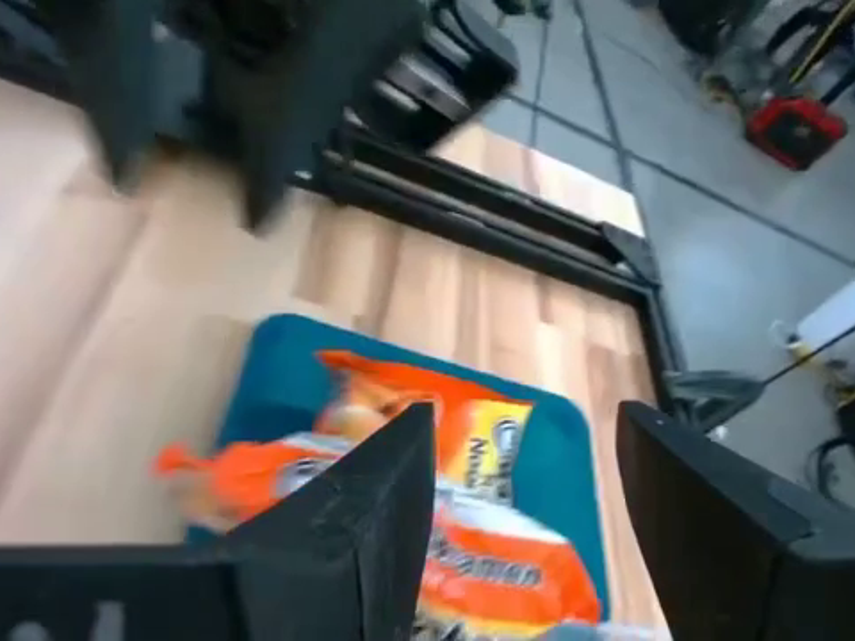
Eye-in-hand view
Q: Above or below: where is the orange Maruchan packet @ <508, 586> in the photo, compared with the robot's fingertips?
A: below
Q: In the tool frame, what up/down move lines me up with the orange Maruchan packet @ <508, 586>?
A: 10.5 cm down
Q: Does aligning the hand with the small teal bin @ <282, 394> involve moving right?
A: no
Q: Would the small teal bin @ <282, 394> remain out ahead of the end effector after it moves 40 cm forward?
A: no
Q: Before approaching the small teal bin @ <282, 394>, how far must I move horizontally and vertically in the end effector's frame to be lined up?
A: 12.0 cm left; 9.3 cm down
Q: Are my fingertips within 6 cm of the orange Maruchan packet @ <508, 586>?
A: no
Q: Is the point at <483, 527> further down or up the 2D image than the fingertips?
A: down
